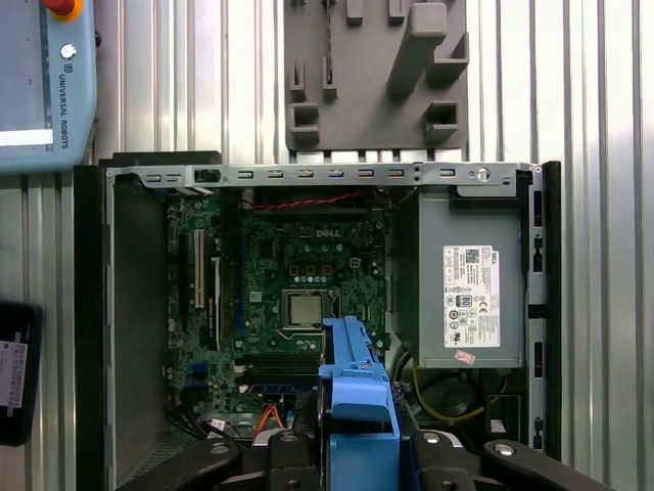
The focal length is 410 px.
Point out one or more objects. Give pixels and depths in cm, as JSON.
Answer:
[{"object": "motherboard", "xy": [297, 297], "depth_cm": 44.5}, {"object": "teach pendant", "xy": [41, 83], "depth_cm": 43.8}, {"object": "grey power-supply box", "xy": [470, 297], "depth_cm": 30.7}]

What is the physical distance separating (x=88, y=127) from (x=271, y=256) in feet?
0.788

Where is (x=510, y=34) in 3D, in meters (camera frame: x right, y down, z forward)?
(0.213, -0.250, 0.464)

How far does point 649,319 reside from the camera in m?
0.458

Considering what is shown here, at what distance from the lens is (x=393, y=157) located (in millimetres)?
466

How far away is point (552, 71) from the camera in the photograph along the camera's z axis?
1.516 feet

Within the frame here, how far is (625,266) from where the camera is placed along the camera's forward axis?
459 millimetres

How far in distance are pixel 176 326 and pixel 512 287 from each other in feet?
1.134

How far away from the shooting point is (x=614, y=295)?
1.508ft

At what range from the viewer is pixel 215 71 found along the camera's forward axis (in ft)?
1.531

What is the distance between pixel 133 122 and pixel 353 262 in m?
0.303

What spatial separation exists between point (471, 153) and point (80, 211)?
1.298 ft

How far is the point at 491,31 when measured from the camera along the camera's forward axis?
46.4 centimetres

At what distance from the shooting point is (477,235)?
0.307 meters

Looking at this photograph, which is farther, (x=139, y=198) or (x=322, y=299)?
(x=322, y=299)

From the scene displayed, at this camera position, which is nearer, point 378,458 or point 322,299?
point 378,458

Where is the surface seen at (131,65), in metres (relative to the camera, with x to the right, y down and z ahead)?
(-0.230, -0.216, 0.469)

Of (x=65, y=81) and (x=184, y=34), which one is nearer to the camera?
(x=65, y=81)
